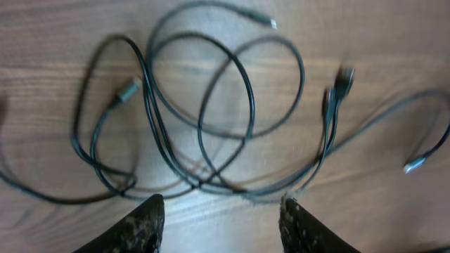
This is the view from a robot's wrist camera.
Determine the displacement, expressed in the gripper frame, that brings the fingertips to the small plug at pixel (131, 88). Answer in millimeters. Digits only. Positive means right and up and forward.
-100, 2, 166

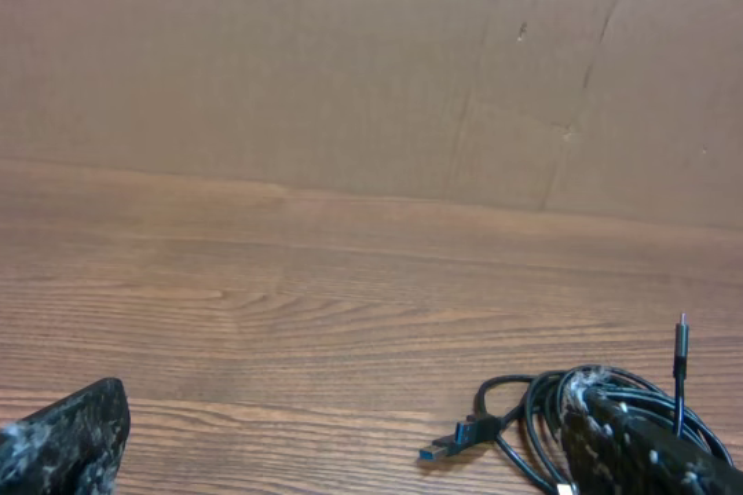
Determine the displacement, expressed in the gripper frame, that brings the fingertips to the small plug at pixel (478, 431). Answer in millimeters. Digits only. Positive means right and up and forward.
79, -151, 128

